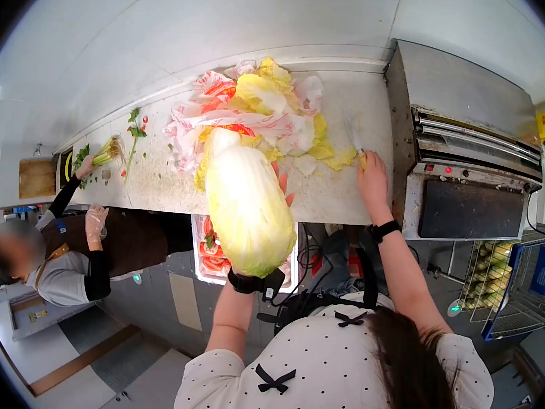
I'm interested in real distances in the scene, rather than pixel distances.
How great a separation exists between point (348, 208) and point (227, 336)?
410 mm

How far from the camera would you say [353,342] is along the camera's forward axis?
20.1 centimetres

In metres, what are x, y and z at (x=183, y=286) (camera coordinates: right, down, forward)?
(-0.849, 0.768, 1.736)

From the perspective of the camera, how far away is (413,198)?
368 millimetres

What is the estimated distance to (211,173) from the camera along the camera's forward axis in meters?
0.258

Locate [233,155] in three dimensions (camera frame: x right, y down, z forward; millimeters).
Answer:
(-50, -62, 257)

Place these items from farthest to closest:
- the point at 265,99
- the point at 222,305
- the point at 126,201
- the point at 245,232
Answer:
the point at 126,201
the point at 265,99
the point at 222,305
the point at 245,232

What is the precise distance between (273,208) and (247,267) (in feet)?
0.260

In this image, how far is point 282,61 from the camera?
470mm

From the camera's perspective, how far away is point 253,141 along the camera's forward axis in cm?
52.3

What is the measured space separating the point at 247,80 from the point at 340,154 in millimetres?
296

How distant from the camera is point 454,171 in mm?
324

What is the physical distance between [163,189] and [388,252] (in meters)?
0.703

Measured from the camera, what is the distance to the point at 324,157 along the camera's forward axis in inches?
19.84

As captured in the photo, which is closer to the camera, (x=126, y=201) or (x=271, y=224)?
(x=271, y=224)

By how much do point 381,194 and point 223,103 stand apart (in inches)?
16.33

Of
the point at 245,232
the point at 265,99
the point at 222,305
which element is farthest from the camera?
the point at 265,99

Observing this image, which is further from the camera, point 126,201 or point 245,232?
point 126,201

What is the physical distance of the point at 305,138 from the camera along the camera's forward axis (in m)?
0.487

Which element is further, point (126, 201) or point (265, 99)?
point (126, 201)

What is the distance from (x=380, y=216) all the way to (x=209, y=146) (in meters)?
0.425

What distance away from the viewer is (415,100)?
294 mm

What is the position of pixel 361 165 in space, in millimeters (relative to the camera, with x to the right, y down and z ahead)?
(205, -92, 447)
